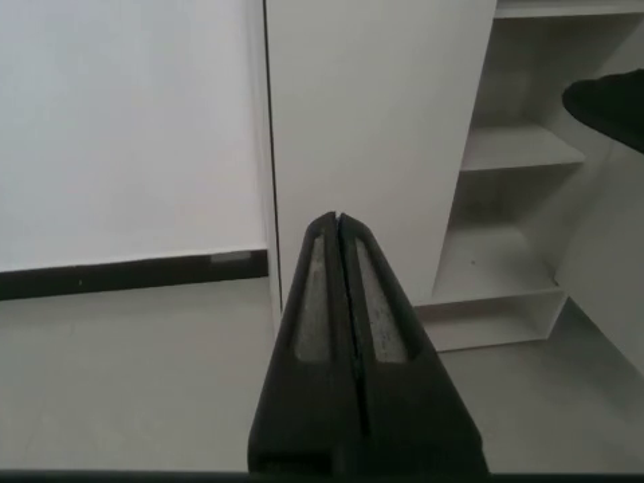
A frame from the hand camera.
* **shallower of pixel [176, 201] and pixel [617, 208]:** Pixel [617, 208]
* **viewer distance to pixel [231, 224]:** 753 mm
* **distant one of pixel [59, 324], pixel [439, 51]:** Pixel [59, 324]
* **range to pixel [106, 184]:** 672 mm
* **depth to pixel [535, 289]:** 670 mm
